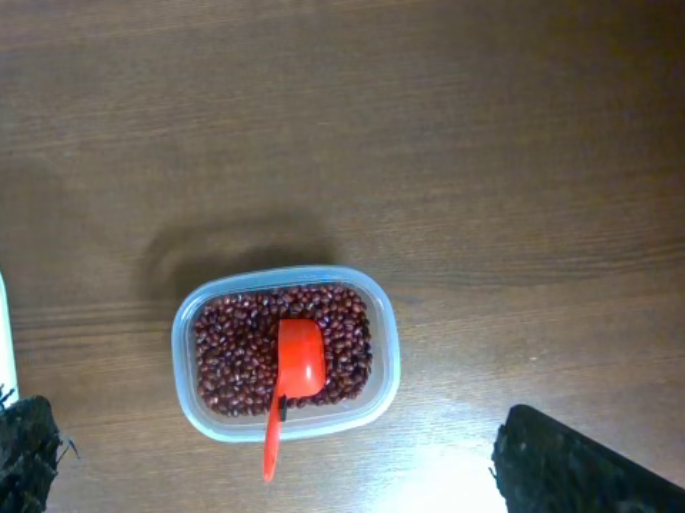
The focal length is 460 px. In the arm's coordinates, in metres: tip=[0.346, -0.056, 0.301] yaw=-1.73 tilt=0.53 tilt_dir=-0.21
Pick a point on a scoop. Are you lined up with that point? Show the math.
Scoop: at (298, 355)
Going straight down, the gripper lands at: (273, 336)
Offset right in the image ≈ 0.017 m
Offset up in the image ≈ -0.012 m
Image right, in the arm's axes = (cos(yaw), sin(yaw)) = (cos(-1.73), sin(-1.73)) = (-0.159, -0.987)
Image up, in the arm's axes = (-sin(yaw), cos(yaw)) = (0.987, -0.159)
Move = offset right × image right + offset up × image up = 0.017 × (-0.159, -0.987) + (-0.012) × (0.987, -0.159) = (-0.015, -0.015) m
Target = tip + move = (0.346, -0.056) + (-0.015, -0.015) = (0.331, -0.071) m
Distance to move = √((-0.015)² + (-0.015)²) = 0.021 m
Lined up (within 0.02 m)? 0.021 ≥ 0.02, so no
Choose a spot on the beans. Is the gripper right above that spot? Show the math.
Beans: at (237, 349)
Going straight down, the gripper lands at: (273, 336)
Offset right in the image ≈ -0.028 m
Offset up in the image ≈ -0.011 m
Image right, in the arm's axes = (cos(yaw), sin(yaw)) = (cos(-1.73), sin(-1.73)) = (-0.159, -0.987)
Image up, in the arm's axes = (-sin(yaw), cos(yaw)) = (0.987, -0.159)
Move = offset right × image right + offset up × image up = -0.028 × (-0.159, -0.987) + (-0.011) × (0.987, -0.159) = (-0.006, 0.029) m
Target = tip + move = (0.346, -0.056) + (-0.006, 0.029) = (0.340, -0.027) m
Distance to move = √((-0.006)² + 0.029²) = 0.030 m
Lined up (within 0.02 m)? 0.030 ≥ 0.02, so no
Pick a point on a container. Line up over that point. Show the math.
Container: at (391, 355)
Going straight down, the gripper lands at: (273, 336)
Offset right in the image ≈ 0.085 m
Offset up in the image ≈ -0.012 m
Image right, in the arm's axes = (cos(yaw), sin(yaw)) = (cos(-1.73), sin(-1.73)) = (-0.159, -0.987)
Image up, in the arm's axes = (-sin(yaw), cos(yaw)) = (0.987, -0.159)
Move = offset right × image right + offset up × image up = 0.085 × (-0.159, -0.987) + (-0.012) × (0.987, -0.159) = (-0.025, -0.082) m
Target = tip + move = (0.346, -0.056) + (-0.025, -0.082) = (0.321, -0.138) m
Distance to move = √((-0.025)² + (-0.082)²) = 0.086 m
Already lined up (within 0.02 m)? 0.086 ≥ 0.02, so no
